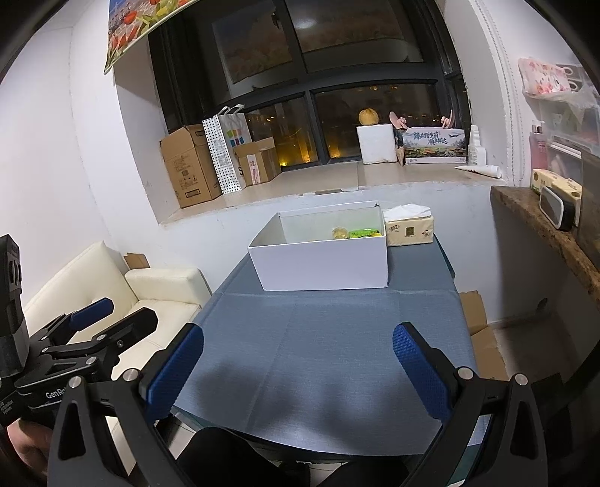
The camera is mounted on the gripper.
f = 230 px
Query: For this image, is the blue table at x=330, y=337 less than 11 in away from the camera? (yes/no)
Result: No.
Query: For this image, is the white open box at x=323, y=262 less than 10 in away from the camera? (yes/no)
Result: No.
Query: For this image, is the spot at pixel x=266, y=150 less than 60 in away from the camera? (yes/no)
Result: Yes.
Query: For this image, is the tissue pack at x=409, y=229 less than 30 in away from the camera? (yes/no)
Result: Yes.
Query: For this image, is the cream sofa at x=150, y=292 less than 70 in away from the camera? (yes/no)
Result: Yes.
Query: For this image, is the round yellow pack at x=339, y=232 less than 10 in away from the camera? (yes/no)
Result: No.
